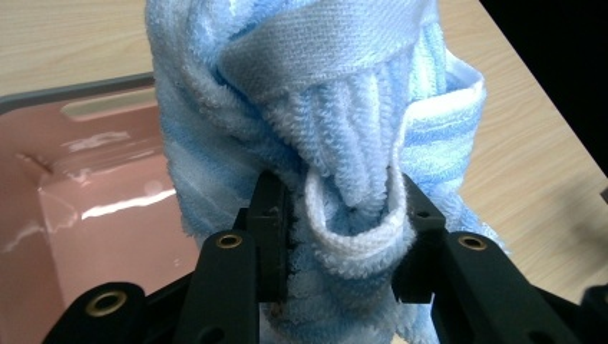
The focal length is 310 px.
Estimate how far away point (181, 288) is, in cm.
6.7
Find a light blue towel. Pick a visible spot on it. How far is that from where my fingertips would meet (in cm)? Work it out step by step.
Where the fingertips would meet: at (330, 192), depth ≈ 11.4 cm
Light blue towel: at (317, 91), depth ≈ 7.5 cm
Ahead = object depth - fingertip depth = 7.5 - 11.4 = -3.9 cm
Right of the fingertips ≈ -0.6 cm
Down from the fingertips ≈ -2.7 cm
Total distance = √(ahead² + right² + down²) = √((-3.9)² + (-0.6)² + (-2.7)²) = 4.8 cm
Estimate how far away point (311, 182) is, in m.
0.081
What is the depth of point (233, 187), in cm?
10.6
